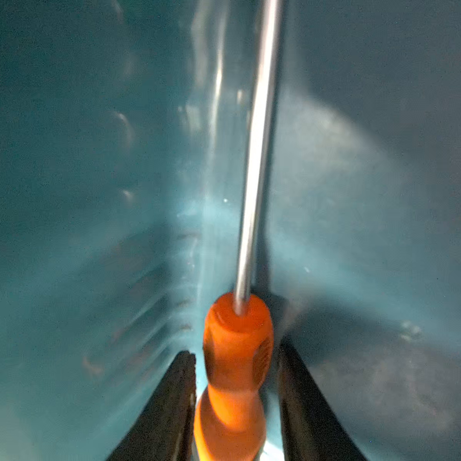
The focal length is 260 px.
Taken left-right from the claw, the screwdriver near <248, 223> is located 0.3 cm right.
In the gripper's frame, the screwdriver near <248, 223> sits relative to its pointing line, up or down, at 5.4 cm up.
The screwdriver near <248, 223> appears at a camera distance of 7.7 cm.
